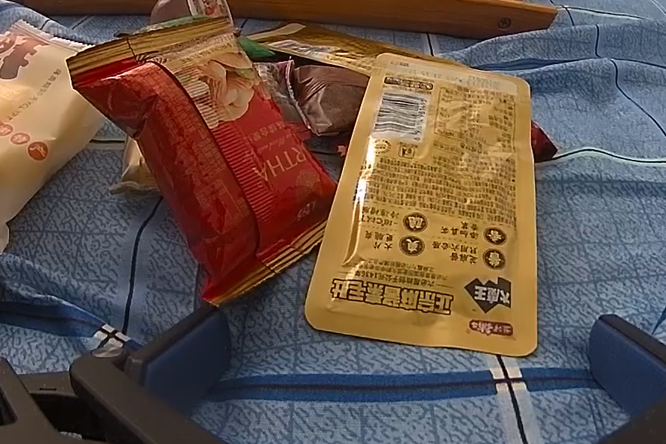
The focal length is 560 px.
Tell me the distance between the camera and the yellow barcode packet seen at (429, 243). (in millimeters) Just the number.
164
Set the gripper width for the yellow barcode packet seen at (429, 243): how wide is it (millimeters)? Just the number.
63
For this image, determine the depth of the red Biscoff packet seen at (248, 199). (in millimeters) Just the number.
153
